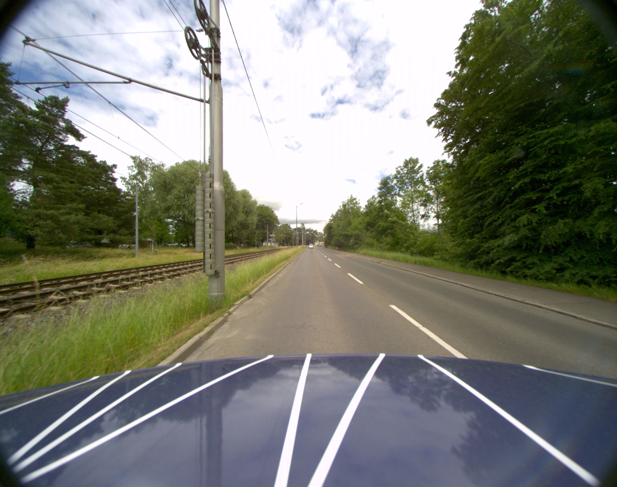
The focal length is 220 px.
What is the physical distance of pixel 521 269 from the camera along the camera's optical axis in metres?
8.22

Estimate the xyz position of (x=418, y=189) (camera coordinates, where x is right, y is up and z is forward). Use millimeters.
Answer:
(12945, 6653, 25780)

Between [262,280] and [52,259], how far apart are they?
20317mm

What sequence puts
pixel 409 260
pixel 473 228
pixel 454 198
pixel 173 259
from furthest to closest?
pixel 173 259 → pixel 409 260 → pixel 454 198 → pixel 473 228

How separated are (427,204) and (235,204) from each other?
35.5m

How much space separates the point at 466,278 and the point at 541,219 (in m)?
3.36

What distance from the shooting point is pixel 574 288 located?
7.60m

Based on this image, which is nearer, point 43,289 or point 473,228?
point 43,289

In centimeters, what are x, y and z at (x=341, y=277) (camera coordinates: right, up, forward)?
(152, -154, 1047)

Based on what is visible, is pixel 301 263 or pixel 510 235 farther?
pixel 301 263

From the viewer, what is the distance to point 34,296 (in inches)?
295

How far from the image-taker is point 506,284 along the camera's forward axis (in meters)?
8.62

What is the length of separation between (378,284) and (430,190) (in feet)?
70.1

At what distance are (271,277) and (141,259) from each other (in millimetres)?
17185

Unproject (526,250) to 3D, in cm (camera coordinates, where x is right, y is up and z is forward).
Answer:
(958, -18, 958)

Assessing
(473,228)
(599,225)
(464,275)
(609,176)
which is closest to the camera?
(609,176)

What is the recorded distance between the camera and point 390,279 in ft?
33.5

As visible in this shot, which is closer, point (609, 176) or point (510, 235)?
point (609, 176)

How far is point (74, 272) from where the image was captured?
12811mm

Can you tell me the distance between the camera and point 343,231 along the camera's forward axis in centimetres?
4993

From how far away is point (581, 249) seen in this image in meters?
7.38

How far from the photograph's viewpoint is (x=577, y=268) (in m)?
7.31

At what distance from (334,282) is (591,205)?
8983mm
